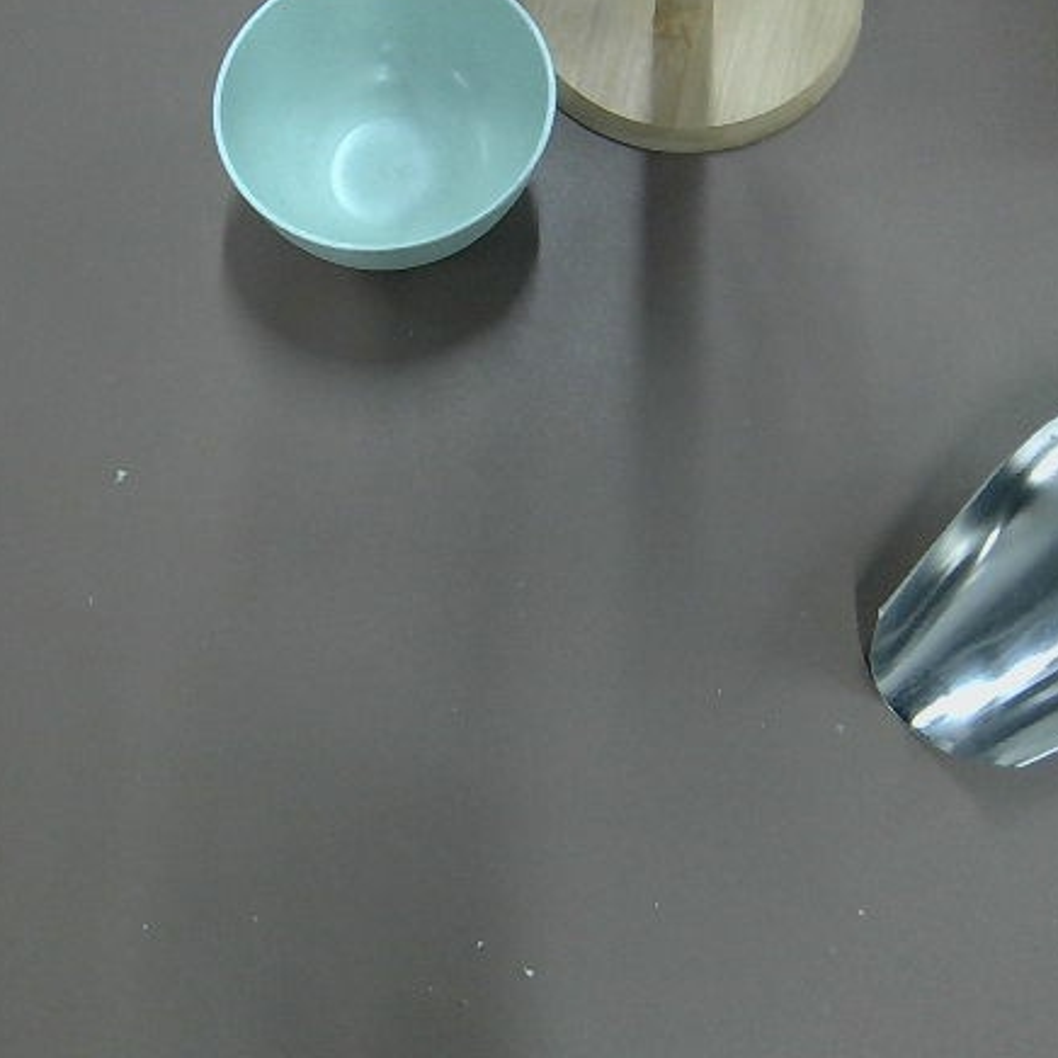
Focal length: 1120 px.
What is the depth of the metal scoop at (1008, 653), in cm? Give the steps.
Real size ≈ 10.7 cm
Edge pixels: (1008, 459), (1008, 768)
Apparent size = 768 - 459 = 309 px
Depth = focal length * real size / apparent size = 1120 * 10.7 / 309 = 38.8 cm
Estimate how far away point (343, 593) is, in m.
0.443
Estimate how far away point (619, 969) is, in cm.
39.6
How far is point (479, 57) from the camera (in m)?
0.466
